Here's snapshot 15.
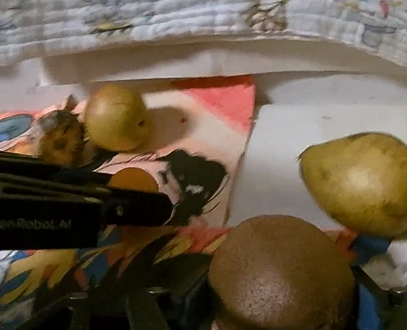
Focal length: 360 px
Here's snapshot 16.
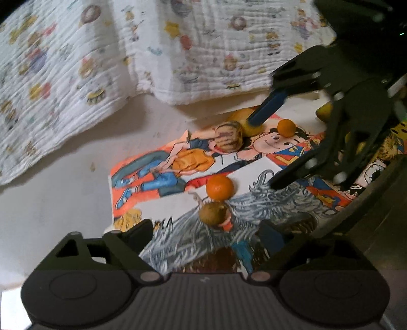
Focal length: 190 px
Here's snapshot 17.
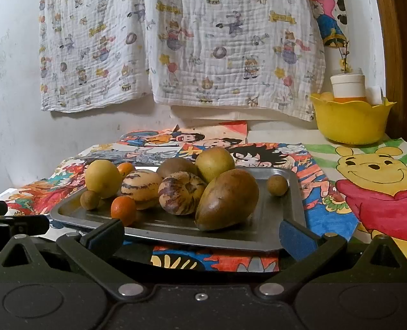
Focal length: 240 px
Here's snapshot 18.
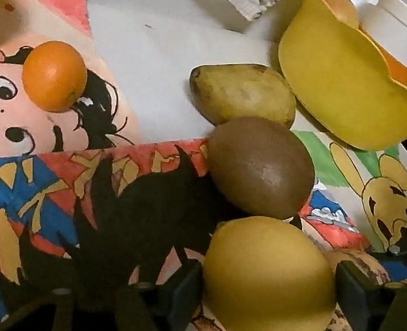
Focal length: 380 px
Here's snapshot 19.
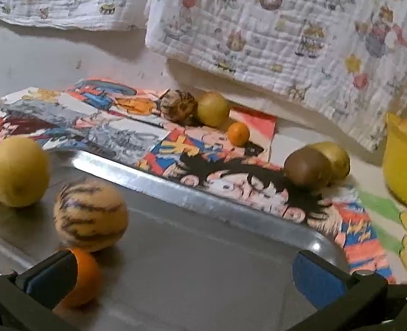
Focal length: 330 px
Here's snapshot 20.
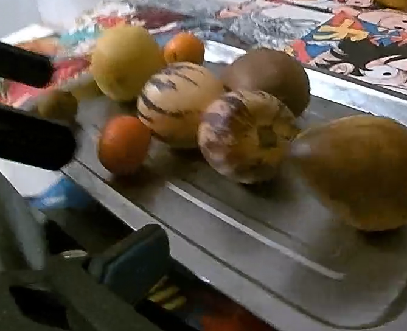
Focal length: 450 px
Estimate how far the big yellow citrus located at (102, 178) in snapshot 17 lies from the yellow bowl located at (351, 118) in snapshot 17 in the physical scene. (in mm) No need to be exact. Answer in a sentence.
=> The segment joining the yellow bowl located at (351, 118) in snapshot 17 and the big yellow citrus located at (102, 178) in snapshot 17 has a length of 456 millimeters.
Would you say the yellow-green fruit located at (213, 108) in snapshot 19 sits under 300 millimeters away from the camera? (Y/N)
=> N.
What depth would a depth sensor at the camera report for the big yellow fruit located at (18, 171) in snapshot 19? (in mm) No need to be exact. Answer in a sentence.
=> The distance from the camera to the big yellow fruit located at (18, 171) in snapshot 19 comes out to 220 millimeters.
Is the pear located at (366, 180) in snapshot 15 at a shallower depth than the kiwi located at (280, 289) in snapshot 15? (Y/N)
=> N.
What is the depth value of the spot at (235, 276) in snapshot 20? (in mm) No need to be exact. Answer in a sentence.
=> The camera is separated from the spot at (235, 276) in snapshot 20 by 181 millimeters.
